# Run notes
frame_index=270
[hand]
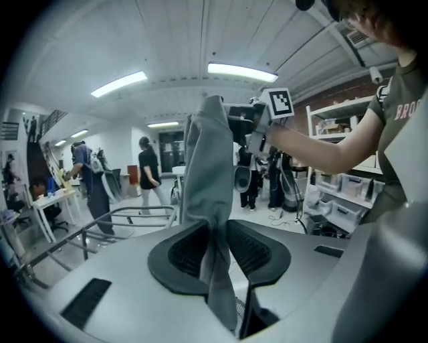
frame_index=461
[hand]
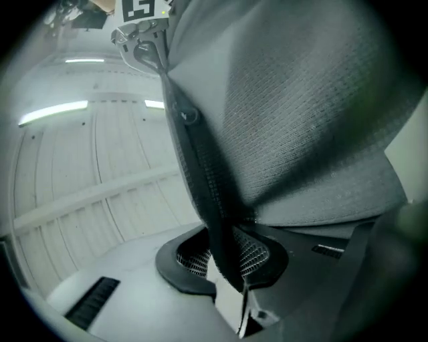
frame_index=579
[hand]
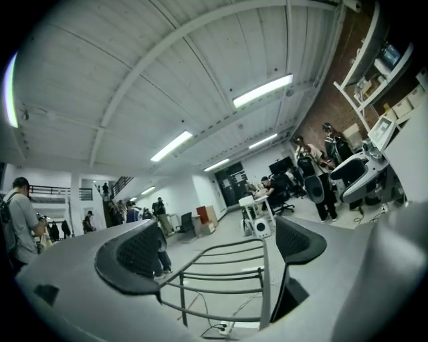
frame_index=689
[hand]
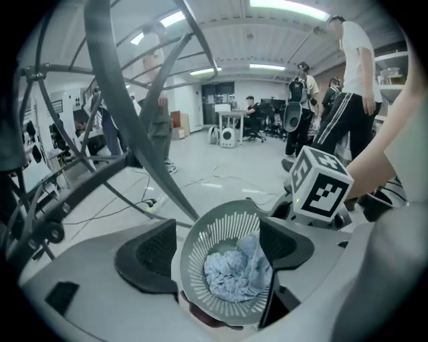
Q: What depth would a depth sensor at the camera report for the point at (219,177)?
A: Relative to the camera, the point at (219,177) sits at a depth of 1.10 metres.
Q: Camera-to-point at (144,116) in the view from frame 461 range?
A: From the lens, the point at (144,116) in the view from frame 461 is about 1.71 metres away.
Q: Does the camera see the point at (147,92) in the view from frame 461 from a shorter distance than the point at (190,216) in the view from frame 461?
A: No
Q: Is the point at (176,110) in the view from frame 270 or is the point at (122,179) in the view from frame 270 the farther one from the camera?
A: For the point at (176,110) in the view from frame 270 versus the point at (122,179) in the view from frame 270, the deeper object is the point at (176,110) in the view from frame 270.
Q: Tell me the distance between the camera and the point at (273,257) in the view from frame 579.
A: Along the camera's viewing axis, the point at (273,257) in the view from frame 579 is 1.10 metres out.
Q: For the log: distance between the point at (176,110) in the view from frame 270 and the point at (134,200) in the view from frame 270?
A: A string stretched from the point at (176,110) in the view from frame 270 to the point at (134,200) in the view from frame 270 would measure 3.36 metres.
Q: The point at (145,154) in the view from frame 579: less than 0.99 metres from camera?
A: No
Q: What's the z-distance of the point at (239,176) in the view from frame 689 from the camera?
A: The depth of the point at (239,176) in the view from frame 689 is 1.11 metres.
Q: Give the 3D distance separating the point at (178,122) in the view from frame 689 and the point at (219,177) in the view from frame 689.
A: From the point at (178,122) in the view from frame 689 to the point at (219,177) in the view from frame 689 it is 3.26 metres.
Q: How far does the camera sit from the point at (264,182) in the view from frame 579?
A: The distance between the lens and the point at (264,182) in the view from frame 579 is 2.63 metres.
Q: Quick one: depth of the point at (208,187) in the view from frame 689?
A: The z-distance from the camera to the point at (208,187) in the view from frame 689 is 0.94 metres.
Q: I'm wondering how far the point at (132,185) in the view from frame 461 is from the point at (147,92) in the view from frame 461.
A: The direct distance between the point at (147,92) in the view from frame 461 and the point at (132,185) in the view from frame 461 works out to 2.84 metres.
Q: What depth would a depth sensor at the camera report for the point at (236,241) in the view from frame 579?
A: The range from the camera to the point at (236,241) in the view from frame 579 is 2.08 metres.
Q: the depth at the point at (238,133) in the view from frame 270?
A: Measured from the camera, the point at (238,133) in the view from frame 270 is 0.23 metres away.
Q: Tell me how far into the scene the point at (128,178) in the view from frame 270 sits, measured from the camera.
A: Relative to the camera, the point at (128,178) in the view from frame 270 sits at a depth of 2.71 metres.
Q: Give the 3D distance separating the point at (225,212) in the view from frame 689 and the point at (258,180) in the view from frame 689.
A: The distance of the point at (225,212) in the view from frame 689 from the point at (258,180) in the view from frame 689 is about 0.76 metres.
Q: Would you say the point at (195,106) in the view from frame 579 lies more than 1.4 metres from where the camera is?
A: Yes
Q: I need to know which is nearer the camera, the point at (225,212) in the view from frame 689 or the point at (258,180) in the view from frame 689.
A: The point at (225,212) in the view from frame 689 and the point at (258,180) in the view from frame 689 differ in depth, and the closer of them is the point at (225,212) in the view from frame 689.
